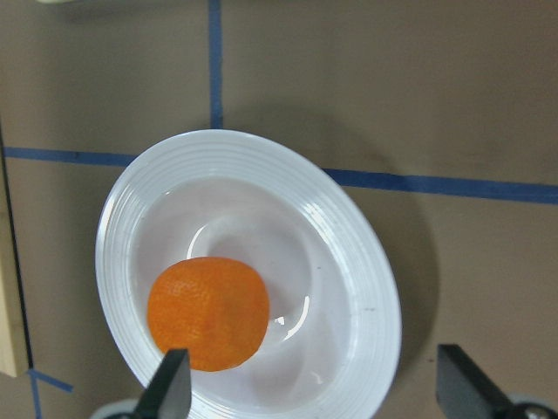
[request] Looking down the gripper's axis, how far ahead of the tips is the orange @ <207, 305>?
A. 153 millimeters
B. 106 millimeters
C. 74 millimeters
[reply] C.
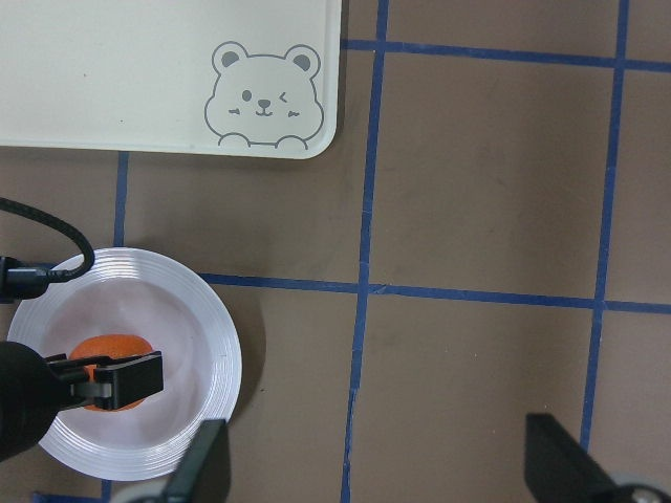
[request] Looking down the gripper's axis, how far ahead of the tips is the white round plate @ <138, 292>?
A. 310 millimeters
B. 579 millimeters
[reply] A.
